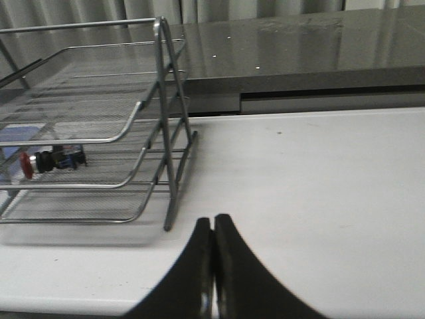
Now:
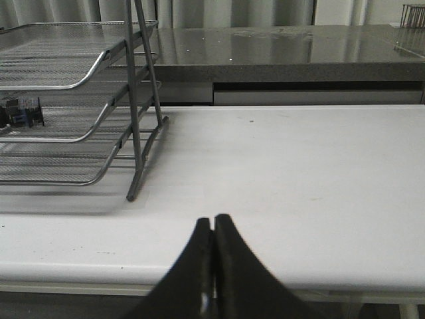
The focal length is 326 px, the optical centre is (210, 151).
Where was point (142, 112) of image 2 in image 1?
[173, 138]
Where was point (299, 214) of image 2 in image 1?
[328, 247]
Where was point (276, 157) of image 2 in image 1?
[305, 177]
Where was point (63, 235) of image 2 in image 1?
[110, 269]
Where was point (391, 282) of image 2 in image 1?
out of view
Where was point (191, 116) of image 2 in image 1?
[219, 128]
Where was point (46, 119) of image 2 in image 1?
[89, 158]
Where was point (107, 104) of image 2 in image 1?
[143, 148]
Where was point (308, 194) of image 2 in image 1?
[337, 222]
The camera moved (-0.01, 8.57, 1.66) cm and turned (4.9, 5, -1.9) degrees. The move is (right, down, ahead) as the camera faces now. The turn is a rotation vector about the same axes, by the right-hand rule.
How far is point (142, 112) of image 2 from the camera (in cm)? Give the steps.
In image 1: (173, 138)
Lens distortion: small
Corrected for the turn = (173, 138) rotated by (-4.9, -5, 1.9) degrees = (144, 164)
Parallax in y = 164 - 112 = 52 px
Pixels from centre = 164 - 151 = 13 px
Depth = (focal length × move down - pixels from centre × move ahead) / parallax = (326 × 8.57 - 13 × 1.66) / 52 = (2793.82 - 21.58) / 52 = 2772.24 / 52 = 53.3 cm
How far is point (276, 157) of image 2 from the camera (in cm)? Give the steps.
In image 1: (305, 177)
Lens distortion: small
Corrected for the turn = (305, 177) rotated by (-4.9, -5, 1.9) degrees = (274, 207)
Parallax in y = 207 - 157 = 50 px
Pixels from centre = 207 - 151 = 56 px
Depth = (focal length × move down - pixels from centre × move ahead) / parallax = (326 × 8.57 - 56 × 1.66) / 50 = (2793.82 - 92.96) / 50 = 2700.86 / 50 = 54.0 cm
